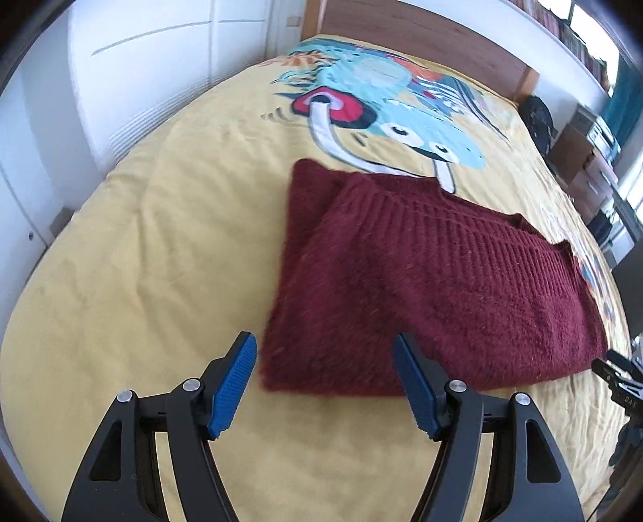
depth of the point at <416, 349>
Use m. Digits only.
0.095
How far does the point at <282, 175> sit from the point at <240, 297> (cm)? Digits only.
16.4
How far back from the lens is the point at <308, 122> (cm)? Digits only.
36.3
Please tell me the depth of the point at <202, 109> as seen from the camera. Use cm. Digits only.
38.8
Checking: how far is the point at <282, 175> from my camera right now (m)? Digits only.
0.277
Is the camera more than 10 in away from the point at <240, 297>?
No
